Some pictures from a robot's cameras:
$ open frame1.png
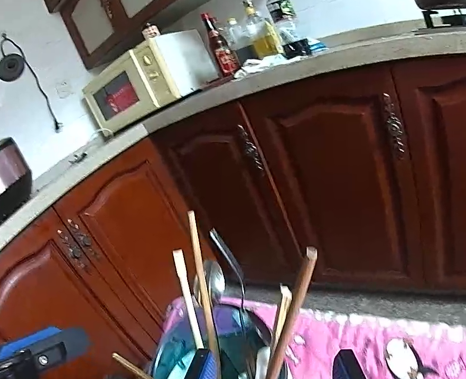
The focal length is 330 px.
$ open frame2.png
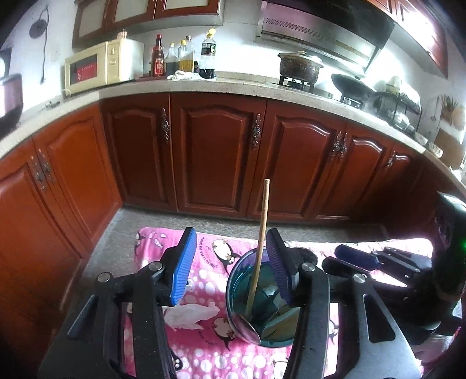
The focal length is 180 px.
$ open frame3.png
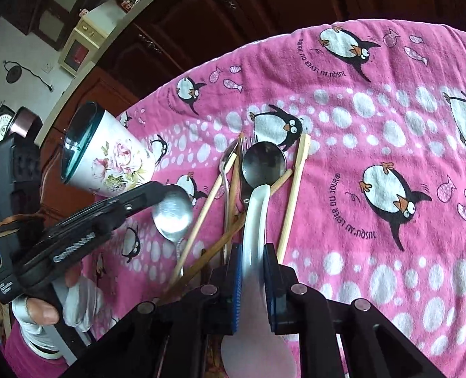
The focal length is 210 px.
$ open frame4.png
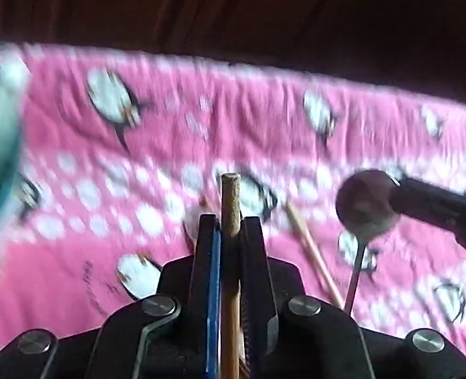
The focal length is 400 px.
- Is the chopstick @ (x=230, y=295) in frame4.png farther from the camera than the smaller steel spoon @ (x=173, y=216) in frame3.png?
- Nope.
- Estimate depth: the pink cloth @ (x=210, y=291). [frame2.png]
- 0.263 m.
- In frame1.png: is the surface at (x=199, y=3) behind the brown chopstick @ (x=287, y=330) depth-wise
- Yep.
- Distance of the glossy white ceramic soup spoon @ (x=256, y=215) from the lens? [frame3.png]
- 0.133 m.
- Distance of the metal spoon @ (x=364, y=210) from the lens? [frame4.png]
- 0.221 m.
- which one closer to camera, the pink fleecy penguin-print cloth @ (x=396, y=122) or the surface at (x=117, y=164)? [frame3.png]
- The pink fleecy penguin-print cloth @ (x=396, y=122).
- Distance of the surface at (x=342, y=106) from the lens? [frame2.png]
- 0.626 m.
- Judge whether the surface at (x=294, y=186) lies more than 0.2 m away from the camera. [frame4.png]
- Yep.
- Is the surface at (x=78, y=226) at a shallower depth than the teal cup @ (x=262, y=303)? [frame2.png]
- Nope.
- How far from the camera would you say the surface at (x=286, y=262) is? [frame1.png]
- 1.112 m.
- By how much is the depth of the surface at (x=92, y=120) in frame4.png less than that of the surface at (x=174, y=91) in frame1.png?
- 0.950 m.
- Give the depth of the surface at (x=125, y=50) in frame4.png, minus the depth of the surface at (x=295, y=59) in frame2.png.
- 0.304 m.
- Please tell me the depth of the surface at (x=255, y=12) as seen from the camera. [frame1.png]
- 1.085 m.
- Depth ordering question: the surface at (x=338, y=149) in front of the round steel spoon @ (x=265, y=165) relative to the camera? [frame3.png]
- Yep.
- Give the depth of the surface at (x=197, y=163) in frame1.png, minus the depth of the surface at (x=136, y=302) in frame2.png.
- 1.030 m.
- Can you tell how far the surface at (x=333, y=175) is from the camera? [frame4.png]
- 0.387 m.
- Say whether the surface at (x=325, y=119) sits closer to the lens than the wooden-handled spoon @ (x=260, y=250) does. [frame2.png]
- Nope.
